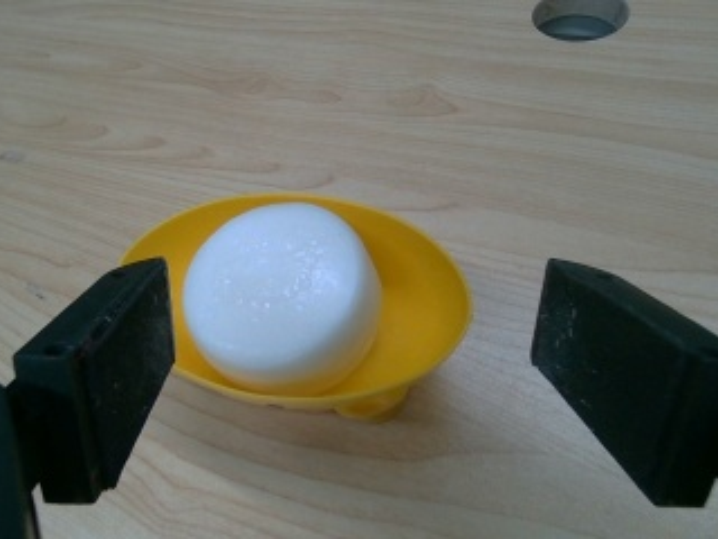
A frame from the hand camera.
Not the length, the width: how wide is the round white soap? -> 6.1 cm
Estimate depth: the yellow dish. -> 16.3 cm
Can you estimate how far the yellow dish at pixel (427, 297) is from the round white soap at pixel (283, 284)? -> 4.8 cm
